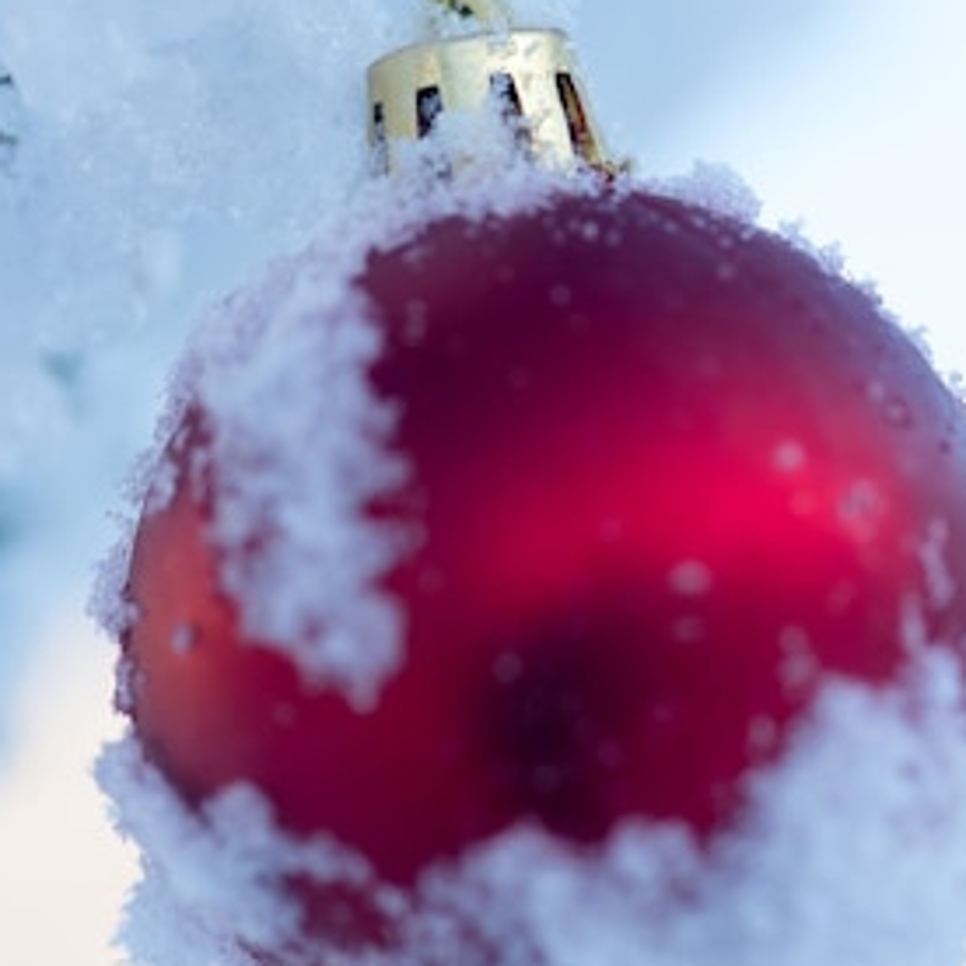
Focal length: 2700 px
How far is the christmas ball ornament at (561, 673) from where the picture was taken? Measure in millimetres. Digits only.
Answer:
164
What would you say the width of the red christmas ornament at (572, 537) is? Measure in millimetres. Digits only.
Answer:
53
